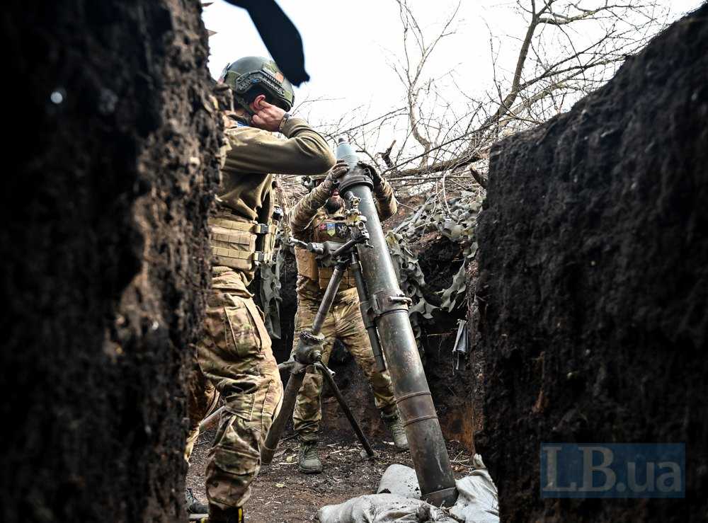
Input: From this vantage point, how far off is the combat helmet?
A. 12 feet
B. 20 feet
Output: A
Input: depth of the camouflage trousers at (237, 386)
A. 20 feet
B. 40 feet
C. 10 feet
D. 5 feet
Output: C
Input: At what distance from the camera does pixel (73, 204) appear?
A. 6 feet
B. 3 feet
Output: A
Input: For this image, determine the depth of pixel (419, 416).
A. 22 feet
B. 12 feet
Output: B
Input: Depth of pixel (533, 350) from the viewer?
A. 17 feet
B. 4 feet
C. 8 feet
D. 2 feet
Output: C
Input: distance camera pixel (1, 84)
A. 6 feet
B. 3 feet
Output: A
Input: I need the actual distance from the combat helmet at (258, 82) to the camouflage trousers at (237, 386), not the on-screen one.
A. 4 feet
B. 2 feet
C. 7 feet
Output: A
